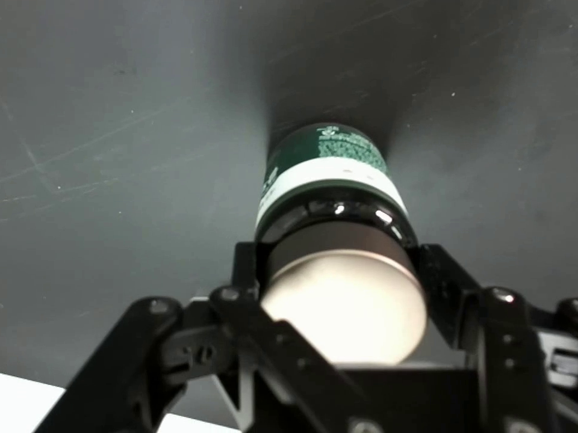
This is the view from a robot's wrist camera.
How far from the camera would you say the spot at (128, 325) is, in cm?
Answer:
Around 10.4 cm.
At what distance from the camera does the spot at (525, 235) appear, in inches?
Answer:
Depth: 10.5 in.
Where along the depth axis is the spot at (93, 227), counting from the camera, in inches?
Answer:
Approximately 10.7 in.
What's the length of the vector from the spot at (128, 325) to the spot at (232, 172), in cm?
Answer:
Approximately 15.5 cm.
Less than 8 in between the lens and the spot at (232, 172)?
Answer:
no
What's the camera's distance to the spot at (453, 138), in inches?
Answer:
Looks like 9.3 in.
